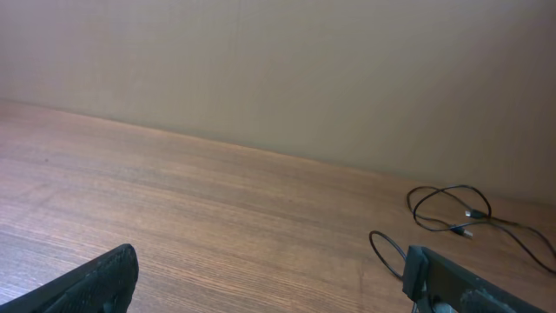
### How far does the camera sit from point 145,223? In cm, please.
38.0 cm, roughly.

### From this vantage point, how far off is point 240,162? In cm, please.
57.8 cm or so.

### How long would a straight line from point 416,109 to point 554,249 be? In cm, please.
Around 31.0 cm.

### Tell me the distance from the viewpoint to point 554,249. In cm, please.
43.8 cm from the camera.

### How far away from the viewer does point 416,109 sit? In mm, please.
Around 566 mm.

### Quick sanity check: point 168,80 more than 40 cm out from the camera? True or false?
True.

